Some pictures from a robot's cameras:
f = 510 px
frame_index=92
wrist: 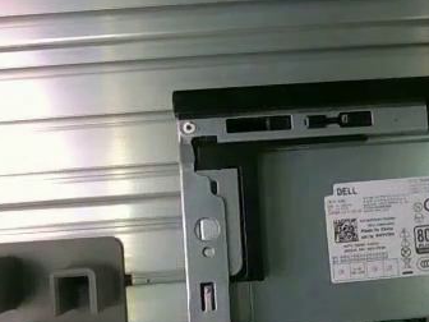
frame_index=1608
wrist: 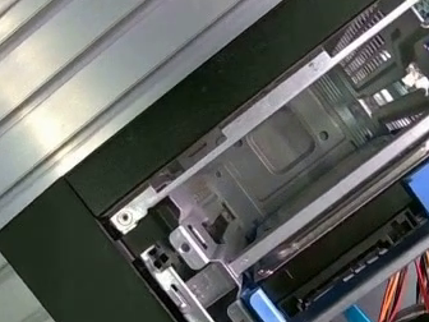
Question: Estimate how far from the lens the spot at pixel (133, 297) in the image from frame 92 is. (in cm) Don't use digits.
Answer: Thirty-seven centimetres

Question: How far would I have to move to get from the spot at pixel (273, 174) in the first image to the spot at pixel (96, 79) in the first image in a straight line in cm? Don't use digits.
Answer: Twenty-two centimetres

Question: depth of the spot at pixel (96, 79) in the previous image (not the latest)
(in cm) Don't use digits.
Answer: Thirty-nine centimetres

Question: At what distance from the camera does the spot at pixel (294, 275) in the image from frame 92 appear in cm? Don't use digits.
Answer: Twenty-one centimetres

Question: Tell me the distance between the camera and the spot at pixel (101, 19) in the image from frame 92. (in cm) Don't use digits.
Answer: Thirty-nine centimetres

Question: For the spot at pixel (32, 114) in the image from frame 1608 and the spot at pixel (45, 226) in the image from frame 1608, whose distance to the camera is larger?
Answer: The spot at pixel (32, 114) in the image from frame 1608

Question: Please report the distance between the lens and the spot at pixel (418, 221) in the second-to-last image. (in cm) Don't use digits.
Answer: Twenty-one centimetres

